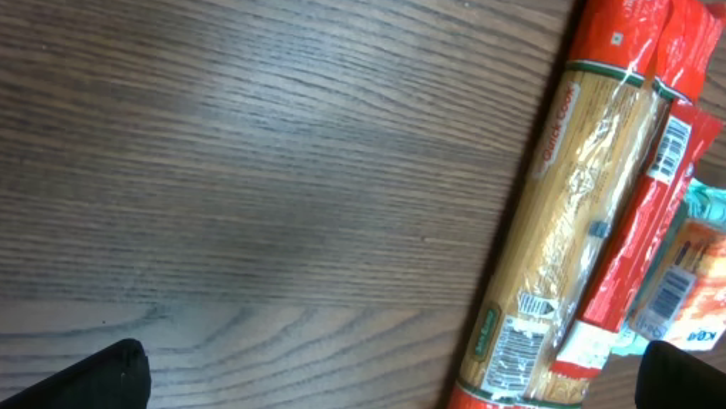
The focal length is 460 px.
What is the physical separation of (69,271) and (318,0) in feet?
0.50

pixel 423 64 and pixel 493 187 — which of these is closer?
pixel 423 64

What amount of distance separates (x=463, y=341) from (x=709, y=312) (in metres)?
0.14

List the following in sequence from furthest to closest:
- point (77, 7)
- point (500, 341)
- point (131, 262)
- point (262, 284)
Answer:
1. point (500, 341)
2. point (262, 284)
3. point (131, 262)
4. point (77, 7)

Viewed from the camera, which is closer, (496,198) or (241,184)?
(241,184)

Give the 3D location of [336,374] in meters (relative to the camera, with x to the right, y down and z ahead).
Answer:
(-0.014, 0.089, 0.245)

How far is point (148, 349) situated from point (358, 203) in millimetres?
115

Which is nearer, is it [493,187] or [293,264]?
[293,264]

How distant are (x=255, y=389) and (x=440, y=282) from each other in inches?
4.30

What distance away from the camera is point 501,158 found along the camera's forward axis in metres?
0.24

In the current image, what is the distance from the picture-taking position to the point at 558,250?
0.23 meters

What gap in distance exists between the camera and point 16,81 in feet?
0.56

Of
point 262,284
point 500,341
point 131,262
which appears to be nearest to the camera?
point 131,262

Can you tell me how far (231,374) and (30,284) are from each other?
0.303 feet

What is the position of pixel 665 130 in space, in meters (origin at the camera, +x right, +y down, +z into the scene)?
(0.155, -0.038, 0.227)

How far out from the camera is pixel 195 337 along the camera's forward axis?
0.708ft

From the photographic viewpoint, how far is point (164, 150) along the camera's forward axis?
19.3cm

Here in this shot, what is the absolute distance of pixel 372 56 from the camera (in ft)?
0.69

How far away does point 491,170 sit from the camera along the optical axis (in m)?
0.24

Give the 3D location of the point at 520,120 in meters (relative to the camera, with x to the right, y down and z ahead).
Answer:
(0.084, -0.045, 0.243)

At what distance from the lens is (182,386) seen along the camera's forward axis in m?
0.22

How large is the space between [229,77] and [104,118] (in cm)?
5.0

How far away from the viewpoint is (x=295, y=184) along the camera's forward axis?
0.700 feet
